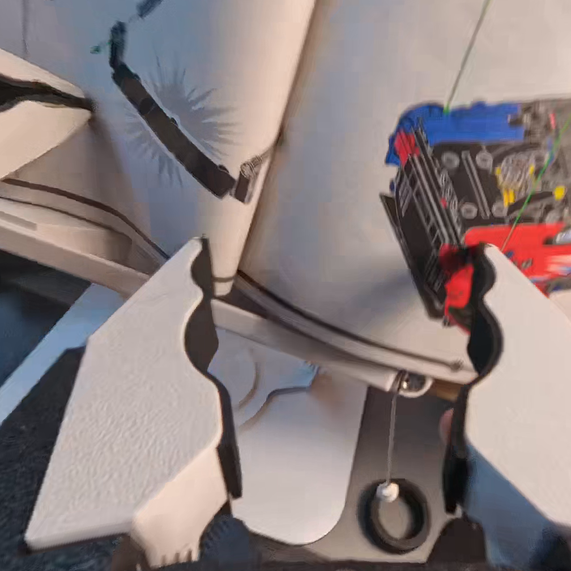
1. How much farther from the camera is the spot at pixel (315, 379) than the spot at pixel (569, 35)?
23.7 cm
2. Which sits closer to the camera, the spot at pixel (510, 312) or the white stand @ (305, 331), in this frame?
the spot at pixel (510, 312)
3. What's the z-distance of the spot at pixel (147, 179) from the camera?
16.7 cm
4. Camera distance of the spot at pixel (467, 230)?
13.9 cm
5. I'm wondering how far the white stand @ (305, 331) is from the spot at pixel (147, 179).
7.7 cm
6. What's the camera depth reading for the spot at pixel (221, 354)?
34.4 cm
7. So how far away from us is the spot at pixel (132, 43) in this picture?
15.0 cm
